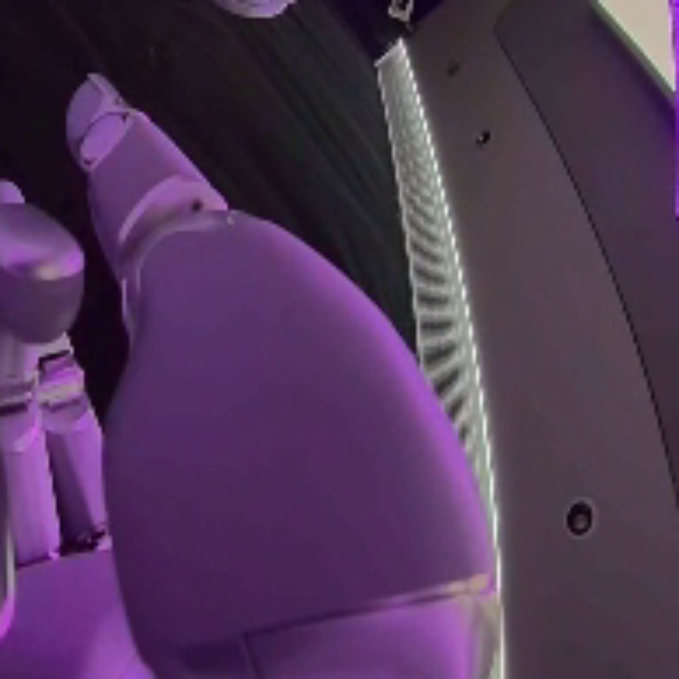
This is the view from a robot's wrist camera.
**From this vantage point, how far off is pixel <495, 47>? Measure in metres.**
2.439 metres

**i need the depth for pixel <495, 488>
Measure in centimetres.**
149.8 centimetres

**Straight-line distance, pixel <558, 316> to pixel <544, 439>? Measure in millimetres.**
346 millimetres

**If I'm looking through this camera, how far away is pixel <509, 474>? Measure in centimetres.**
149.2 centimetres

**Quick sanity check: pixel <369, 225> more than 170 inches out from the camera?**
No

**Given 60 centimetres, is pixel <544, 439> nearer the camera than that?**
No

